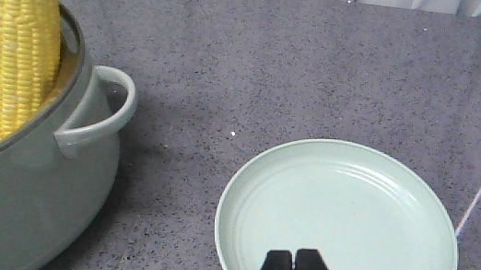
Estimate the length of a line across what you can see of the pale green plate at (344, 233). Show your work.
Physical span ≈ 19.8 cm
Endpoints: (221, 196), (456, 267)
Span in pixels = √((456 - 221)² + (267 - 196)²) = 245 px
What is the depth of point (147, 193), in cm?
41.5
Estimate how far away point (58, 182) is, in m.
0.306
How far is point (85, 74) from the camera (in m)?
0.316
